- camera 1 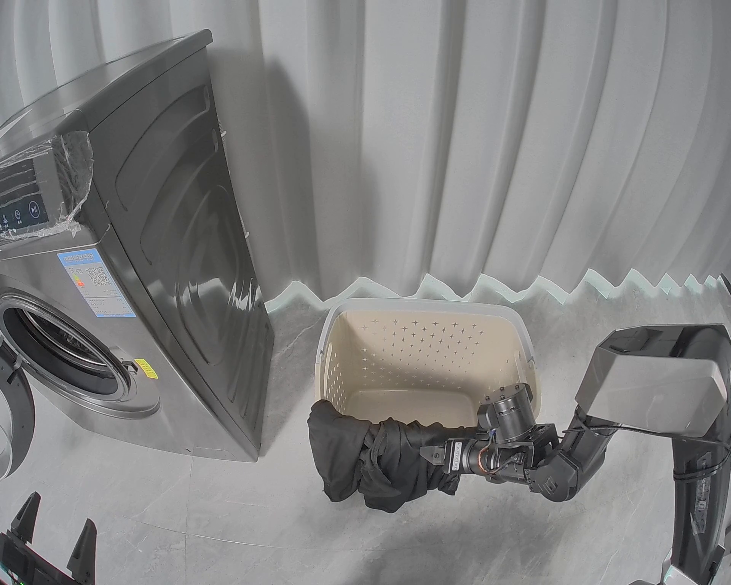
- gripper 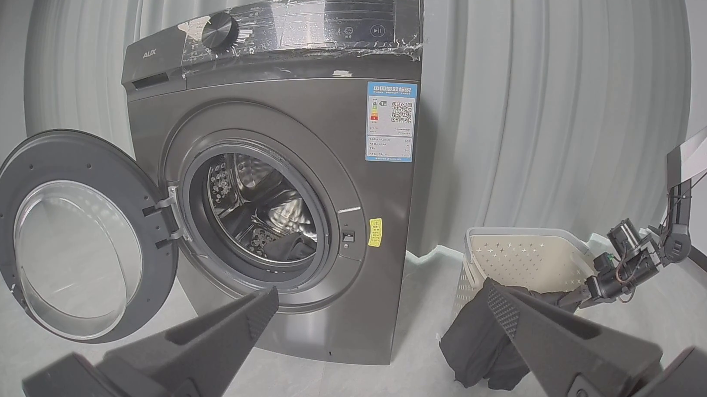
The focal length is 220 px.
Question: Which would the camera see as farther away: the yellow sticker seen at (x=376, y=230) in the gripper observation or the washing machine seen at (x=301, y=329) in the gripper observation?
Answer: The washing machine

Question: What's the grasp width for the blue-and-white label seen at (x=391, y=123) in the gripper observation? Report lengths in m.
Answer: 0.065 m

